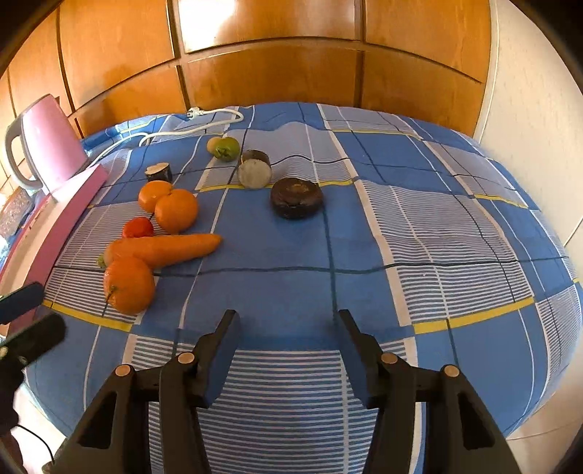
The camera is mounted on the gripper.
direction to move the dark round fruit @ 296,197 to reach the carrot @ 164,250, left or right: left
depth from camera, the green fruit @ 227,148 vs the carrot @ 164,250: farther
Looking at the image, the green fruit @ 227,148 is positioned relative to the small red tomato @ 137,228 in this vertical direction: up.
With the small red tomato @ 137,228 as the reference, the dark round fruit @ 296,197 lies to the right in the picture.
